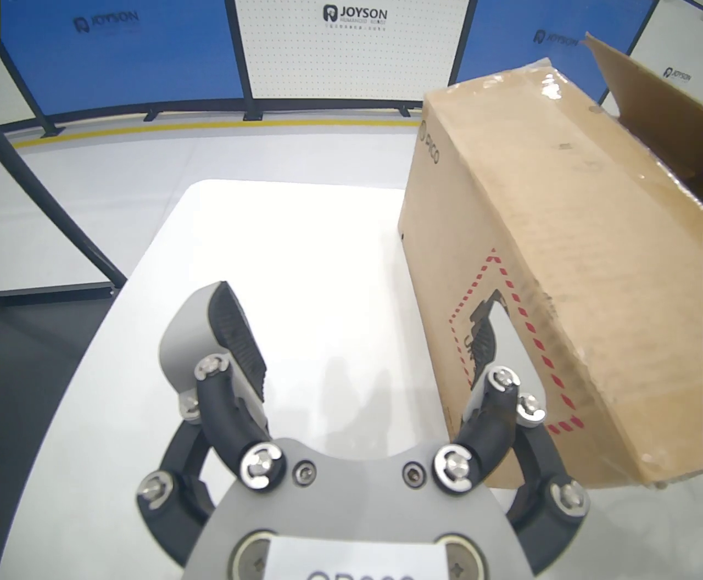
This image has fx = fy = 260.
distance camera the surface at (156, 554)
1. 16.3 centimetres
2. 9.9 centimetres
1

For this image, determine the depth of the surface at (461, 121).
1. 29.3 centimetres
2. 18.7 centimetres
2

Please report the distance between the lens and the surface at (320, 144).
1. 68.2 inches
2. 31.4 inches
1

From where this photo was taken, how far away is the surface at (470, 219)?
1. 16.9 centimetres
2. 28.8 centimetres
1

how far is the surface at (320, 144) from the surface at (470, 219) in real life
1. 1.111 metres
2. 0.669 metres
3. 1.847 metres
3

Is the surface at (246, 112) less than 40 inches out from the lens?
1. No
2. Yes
1

